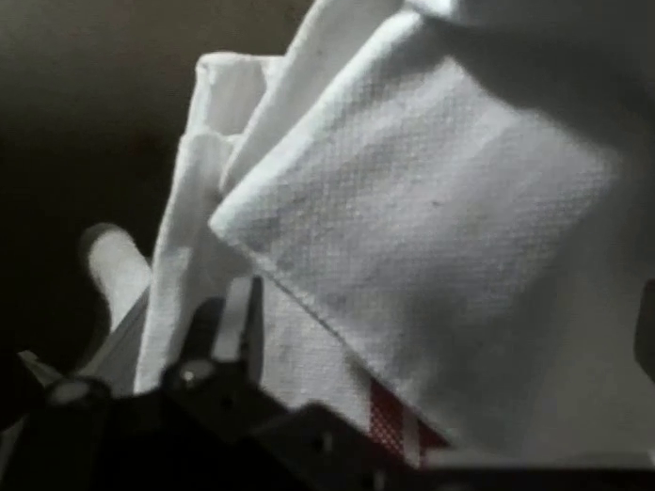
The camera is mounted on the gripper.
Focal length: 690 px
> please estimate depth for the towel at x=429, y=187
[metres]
Somewhere near 0.152 m.
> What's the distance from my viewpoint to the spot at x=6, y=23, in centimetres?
99.7 cm from the camera.
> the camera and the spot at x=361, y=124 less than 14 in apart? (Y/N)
Y
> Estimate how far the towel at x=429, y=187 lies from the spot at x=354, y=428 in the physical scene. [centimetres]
It's about 7.1 cm.
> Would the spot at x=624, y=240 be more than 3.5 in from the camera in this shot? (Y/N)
Y
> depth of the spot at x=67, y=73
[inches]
The spot at x=67, y=73 sits about 40.1 in away.
